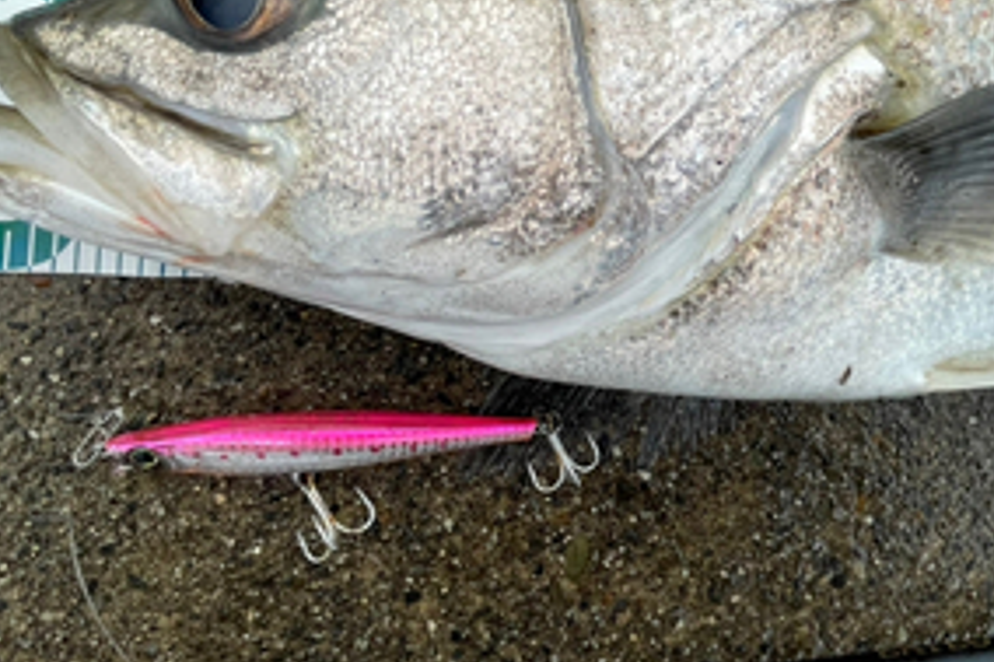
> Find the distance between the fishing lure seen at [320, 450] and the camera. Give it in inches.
12.3 in
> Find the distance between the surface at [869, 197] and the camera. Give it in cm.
27.4 cm
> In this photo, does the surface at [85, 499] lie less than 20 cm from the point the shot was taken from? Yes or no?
no
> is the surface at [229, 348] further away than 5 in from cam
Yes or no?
yes
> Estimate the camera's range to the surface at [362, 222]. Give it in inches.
9.5 in
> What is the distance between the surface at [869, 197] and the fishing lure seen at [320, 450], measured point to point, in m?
0.150 m
